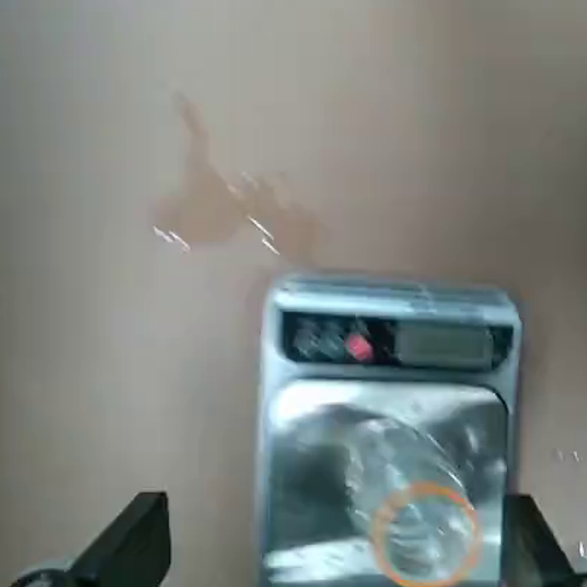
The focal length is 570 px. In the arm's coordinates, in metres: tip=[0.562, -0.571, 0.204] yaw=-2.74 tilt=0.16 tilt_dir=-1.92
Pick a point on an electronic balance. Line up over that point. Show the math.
Electronic balance: at (396, 344)
Spot straight below the gripper: (327, 403)
Gap right in the picture ≈ 0.041 m
Gap up in the picture ≈ 0.033 m
Picture right, in the arm's axes = (cos(yaw), sin(yaw)) = (cos(-2.74), sin(-2.74)) = (-0.920, -0.391)
Picture up, in the arm's axes = (-sin(yaw), cos(yaw)) = (0.391, -0.920)
Move = gap right × picture right + gap up × picture up = 0.041 × (-0.920, -0.391) + 0.033 × (0.391, -0.920) = (-0.025, -0.046) m
Goal = tip + move = (0.562, -0.571) + (-0.025, -0.046) = (0.537, -0.617) m
Distance to move = √((-0.025)² + (-0.046)²) = 0.052 m
Lined up to begin with (within 0.02 m)? 0.052 ≥ 0.02, so no
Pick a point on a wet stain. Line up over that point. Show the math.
Wet stain: at (214, 203)
Spot straight below the gripper: (327, 403)
Gap right in the picture ≈ -0.069 m
Gap up in the picture ≈ 0.122 m
Picture right, in the arm's axes = (cos(yaw), sin(yaw)) = (cos(-2.74), sin(-2.74)) = (-0.920, -0.391)
Picture up, in the arm's axes = (-sin(yaw), cos(yaw)) = (0.391, -0.920)
Move = gap right × picture right + gap up × picture up = -0.069 × (-0.920, -0.391) + 0.122 × (0.391, -0.920) = (0.111, -0.085) m
Goal = tip + move = (0.562, -0.571) + (0.111, -0.085) = (0.673, -0.656) m
Distance to move = √(0.111² + (-0.085)²) = 0.140 m
Lined up to begin with (within 0.02 m)? 0.140 ≥ 0.02, so no
